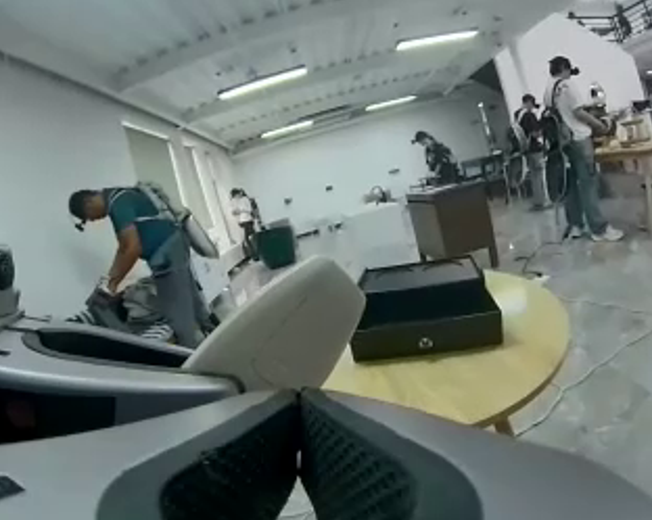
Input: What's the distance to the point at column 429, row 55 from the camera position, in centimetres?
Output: 440.1 centimetres
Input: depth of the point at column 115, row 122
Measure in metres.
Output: 2.992 metres
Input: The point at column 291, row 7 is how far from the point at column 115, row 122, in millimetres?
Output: 2367 millimetres
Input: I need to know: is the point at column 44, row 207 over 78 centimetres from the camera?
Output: yes
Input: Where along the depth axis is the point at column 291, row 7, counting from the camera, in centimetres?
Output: 263.6 centimetres
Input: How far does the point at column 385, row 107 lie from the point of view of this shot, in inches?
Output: 190.0 inches
